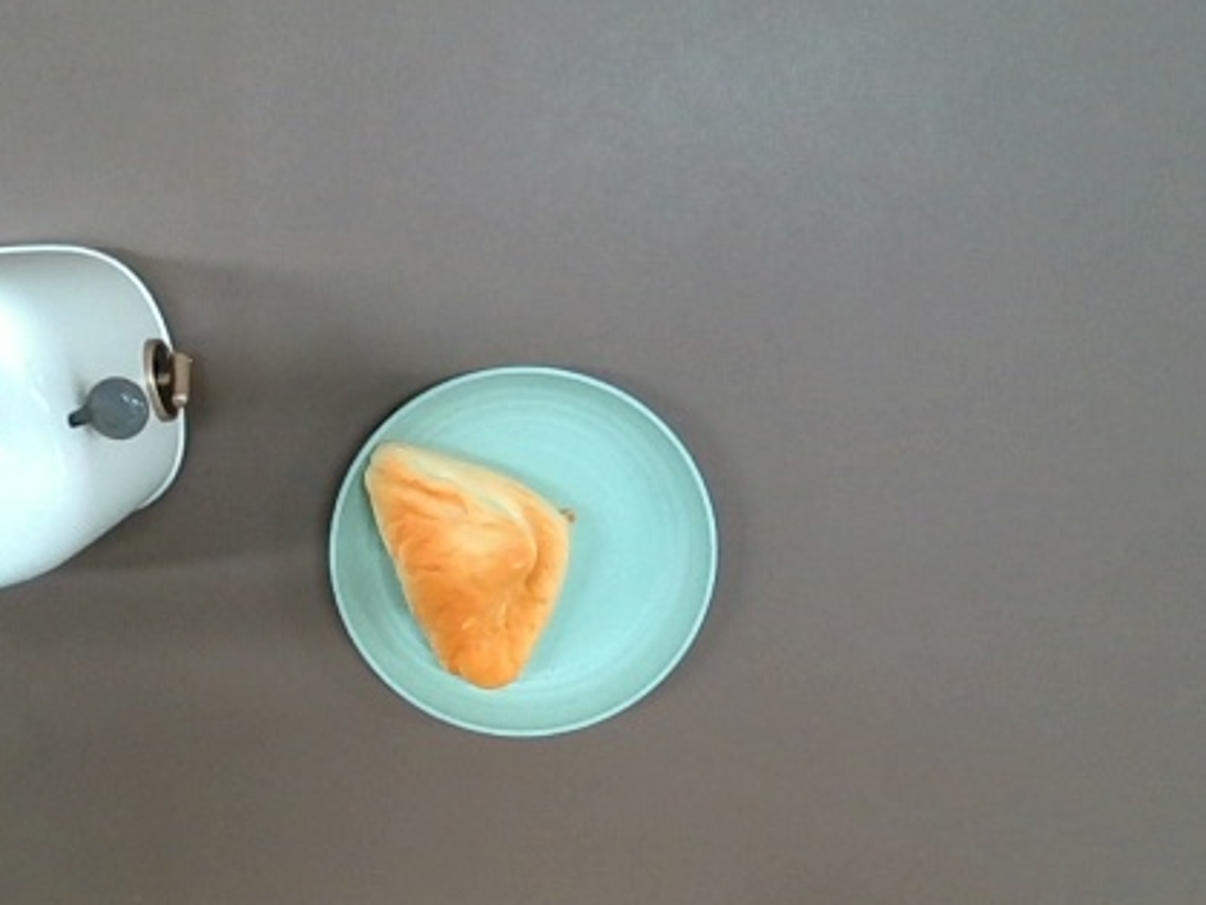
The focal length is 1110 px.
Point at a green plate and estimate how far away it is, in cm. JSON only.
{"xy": [564, 432], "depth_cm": 55.9}
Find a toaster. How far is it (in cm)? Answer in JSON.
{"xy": [30, 426], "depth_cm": 41.4}
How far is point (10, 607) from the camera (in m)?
0.60
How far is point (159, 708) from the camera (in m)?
0.62
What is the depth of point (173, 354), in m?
0.53
